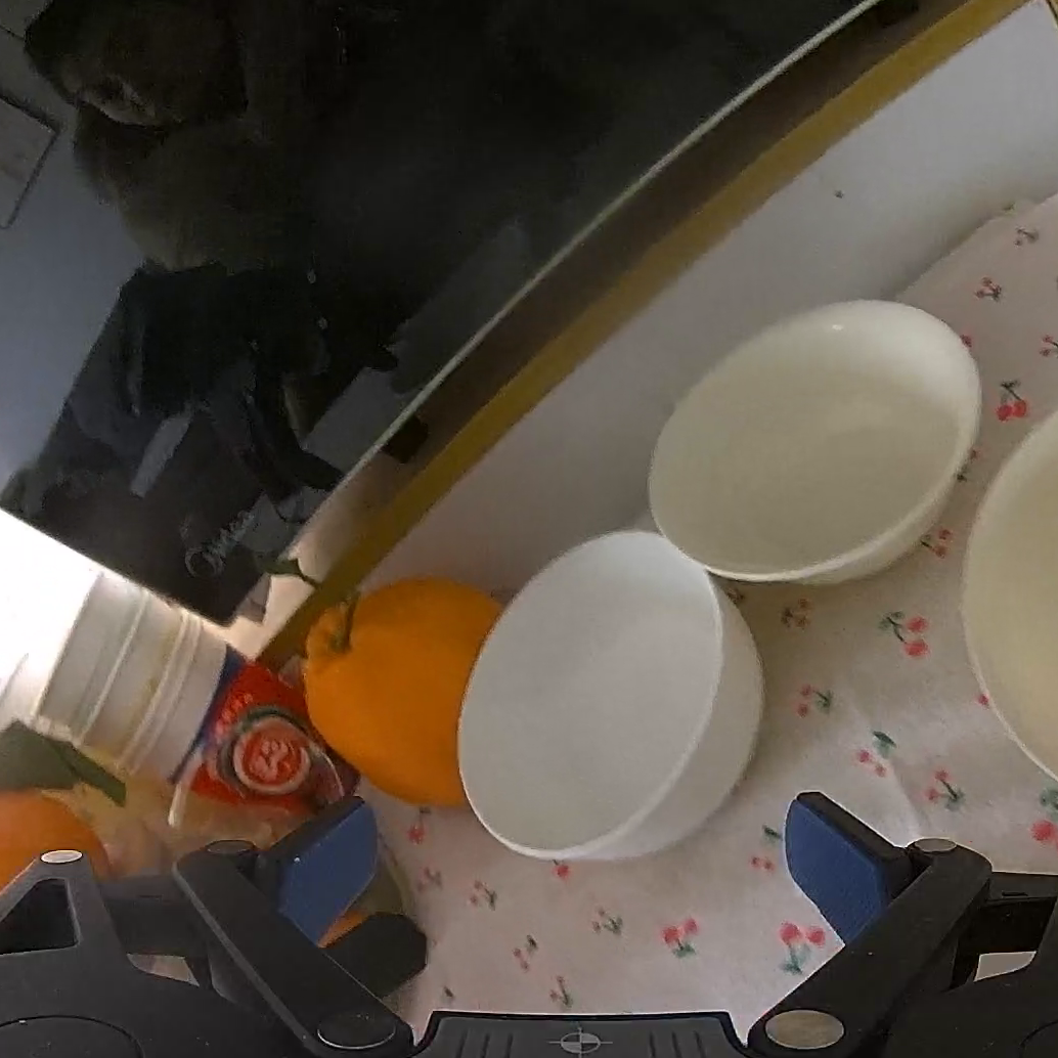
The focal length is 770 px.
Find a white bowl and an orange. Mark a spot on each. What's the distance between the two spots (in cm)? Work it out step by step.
White bowl: pixel (612, 695), depth ≈ 27.0 cm
Orange: pixel (402, 695), depth ≈ 27.3 cm
Gap across the image ≈ 7.6 cm
Depth gap = 27.3 - 27.0 = 0.3 cm
Distance = √(gap across the image² + depth gap²) = √(7.6² + 0.3²) = 7.6 cm
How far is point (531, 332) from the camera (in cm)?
30.1
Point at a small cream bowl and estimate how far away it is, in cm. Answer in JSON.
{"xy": [817, 439], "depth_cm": 26.7}
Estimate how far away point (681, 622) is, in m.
0.248
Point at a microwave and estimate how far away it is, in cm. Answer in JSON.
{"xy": [254, 224], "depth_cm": 19.3}
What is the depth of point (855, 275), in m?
0.282
